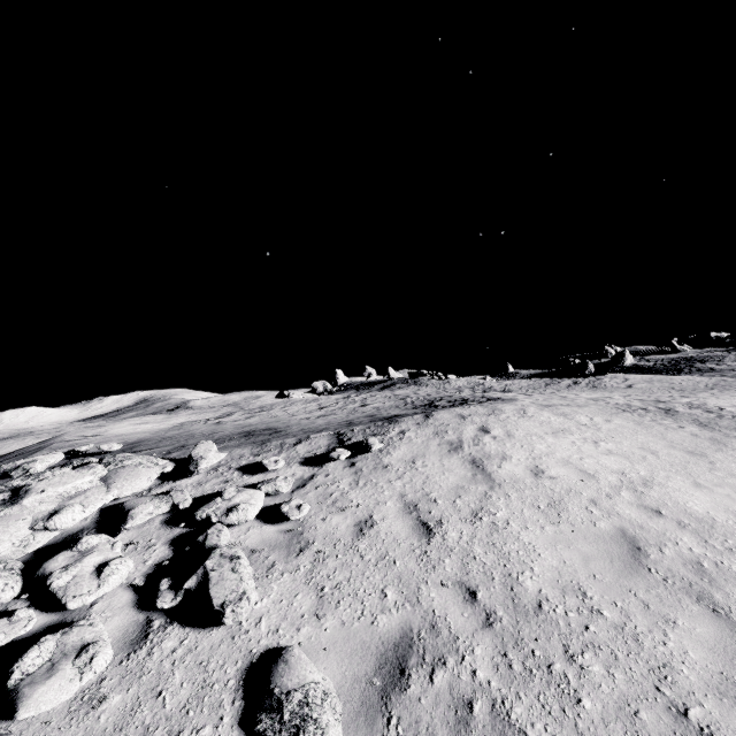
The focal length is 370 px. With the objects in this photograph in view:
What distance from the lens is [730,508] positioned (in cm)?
665

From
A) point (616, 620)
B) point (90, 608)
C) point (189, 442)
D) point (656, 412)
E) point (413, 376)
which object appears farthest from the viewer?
point (413, 376)

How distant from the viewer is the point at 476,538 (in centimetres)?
589

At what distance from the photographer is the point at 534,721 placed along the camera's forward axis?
3406mm

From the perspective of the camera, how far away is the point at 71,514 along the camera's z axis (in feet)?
20.9

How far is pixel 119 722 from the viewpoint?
3.55 metres

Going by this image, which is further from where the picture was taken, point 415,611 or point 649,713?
point 415,611

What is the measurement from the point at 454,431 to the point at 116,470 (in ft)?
27.0

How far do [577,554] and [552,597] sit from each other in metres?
1.08

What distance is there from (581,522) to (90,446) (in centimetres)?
1562

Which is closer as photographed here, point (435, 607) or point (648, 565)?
point (435, 607)

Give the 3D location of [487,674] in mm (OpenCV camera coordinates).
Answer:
(1243, 3201, 3844)

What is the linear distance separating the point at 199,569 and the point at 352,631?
2252 millimetres

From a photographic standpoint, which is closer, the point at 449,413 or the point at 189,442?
the point at 449,413

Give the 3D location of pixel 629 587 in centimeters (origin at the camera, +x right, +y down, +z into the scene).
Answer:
(345, 289, 486)

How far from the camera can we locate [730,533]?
19.3ft

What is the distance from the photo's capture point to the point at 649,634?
4184 millimetres

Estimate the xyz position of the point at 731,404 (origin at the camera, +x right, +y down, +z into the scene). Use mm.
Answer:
(17679, 1760, 17875)

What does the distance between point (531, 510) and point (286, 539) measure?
4.33 meters

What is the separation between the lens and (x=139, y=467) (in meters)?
7.91

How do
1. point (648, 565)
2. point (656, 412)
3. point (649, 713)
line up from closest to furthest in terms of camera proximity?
point (649, 713)
point (648, 565)
point (656, 412)

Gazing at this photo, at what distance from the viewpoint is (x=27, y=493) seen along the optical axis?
6734 mm

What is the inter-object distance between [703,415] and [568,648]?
50.2ft
